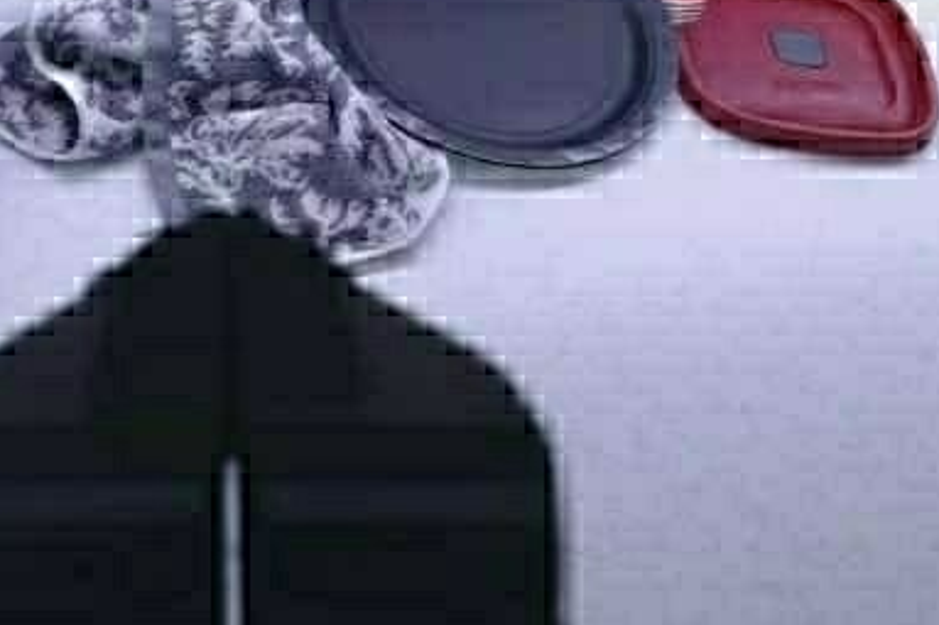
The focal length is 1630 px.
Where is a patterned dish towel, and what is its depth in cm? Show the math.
Position in the image: (170, 60)
Endpoints: (39, 2), (443, 197)
Size in pixels = √((443 − 39)² + (197 − 2)²) = 449 px
True size ≈ 22.5 cm
Distance = focal length × true size / size in pixels = 1630 × 22.5 / 449 = 81.7 cm
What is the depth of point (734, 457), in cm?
74.3
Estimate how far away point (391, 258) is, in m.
0.799
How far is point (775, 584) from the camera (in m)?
0.701
